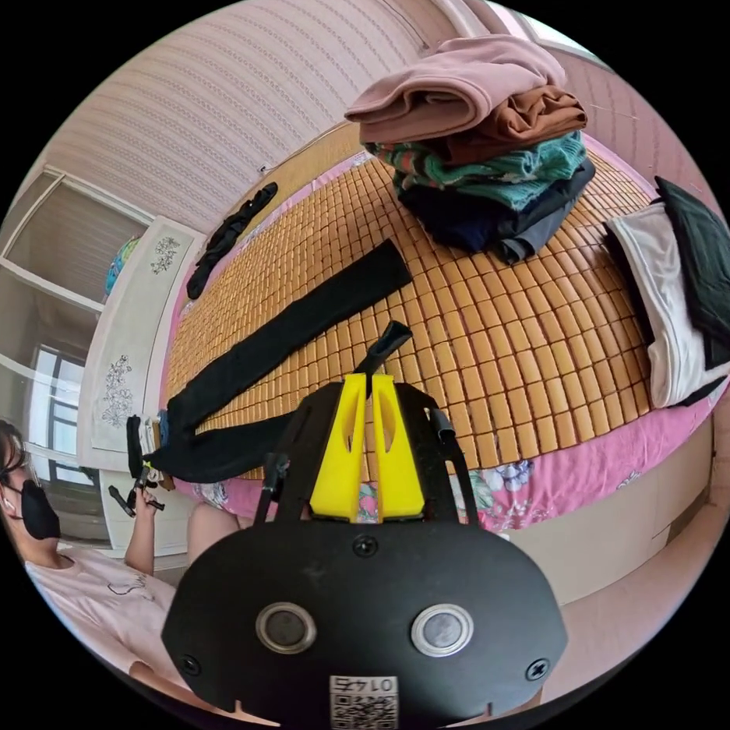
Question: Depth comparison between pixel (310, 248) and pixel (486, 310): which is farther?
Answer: Pixel (310, 248)

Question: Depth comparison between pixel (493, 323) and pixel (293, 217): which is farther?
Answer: Pixel (293, 217)

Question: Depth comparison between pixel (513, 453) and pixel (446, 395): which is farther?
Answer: Pixel (446, 395)

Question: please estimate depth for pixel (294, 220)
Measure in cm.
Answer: 70.6 centimetres

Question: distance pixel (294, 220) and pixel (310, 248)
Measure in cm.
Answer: 25.8 centimetres

